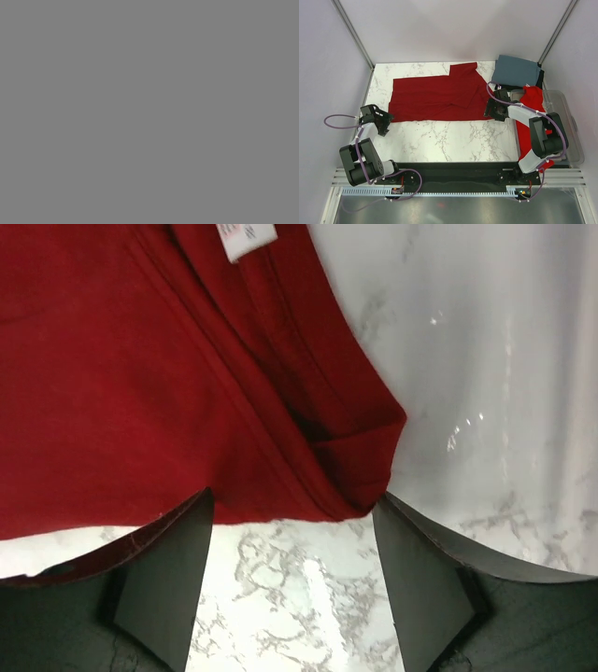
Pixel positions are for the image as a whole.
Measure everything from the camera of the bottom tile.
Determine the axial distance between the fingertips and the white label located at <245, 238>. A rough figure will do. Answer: 0.04 metres
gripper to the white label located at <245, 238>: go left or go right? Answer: left
